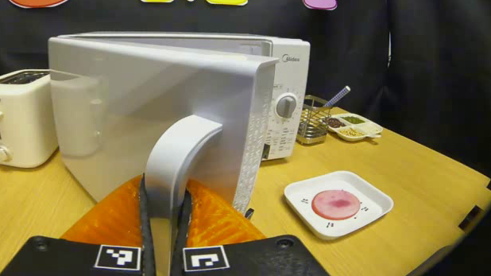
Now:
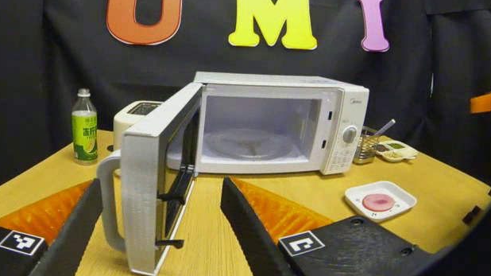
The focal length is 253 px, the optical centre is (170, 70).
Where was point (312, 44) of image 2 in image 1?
[242, 0]
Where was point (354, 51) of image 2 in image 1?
[294, 7]
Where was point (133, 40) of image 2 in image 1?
[31, 4]
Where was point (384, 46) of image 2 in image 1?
[330, 4]
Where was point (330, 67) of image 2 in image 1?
[263, 23]
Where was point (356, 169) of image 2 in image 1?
[302, 151]
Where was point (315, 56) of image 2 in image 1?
[245, 12]
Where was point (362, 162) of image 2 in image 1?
[311, 142]
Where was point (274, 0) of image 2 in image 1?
out of view
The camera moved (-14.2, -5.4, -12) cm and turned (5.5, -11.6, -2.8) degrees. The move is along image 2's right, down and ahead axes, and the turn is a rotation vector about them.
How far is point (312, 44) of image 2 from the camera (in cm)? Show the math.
Match in image 1: (242, 0)
Lens distortion: too large to triangulate
Depth ~ 82.9 cm
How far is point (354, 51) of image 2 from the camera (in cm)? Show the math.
Match in image 1: (294, 7)
Lens distortion: too large to triangulate
Depth ~ 78.3 cm
